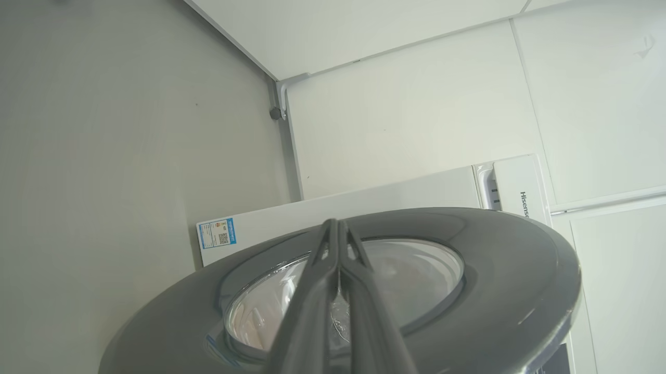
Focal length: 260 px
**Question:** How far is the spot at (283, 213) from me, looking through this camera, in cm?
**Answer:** About 54.5cm.

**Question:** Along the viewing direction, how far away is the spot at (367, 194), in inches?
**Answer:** The depth is 18.6in.

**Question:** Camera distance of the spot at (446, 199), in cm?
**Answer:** Roughly 43.2cm from the viewpoint.

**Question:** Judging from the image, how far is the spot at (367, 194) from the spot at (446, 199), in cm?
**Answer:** About 13.5cm.

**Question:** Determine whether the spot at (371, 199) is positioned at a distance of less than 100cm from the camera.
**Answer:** yes

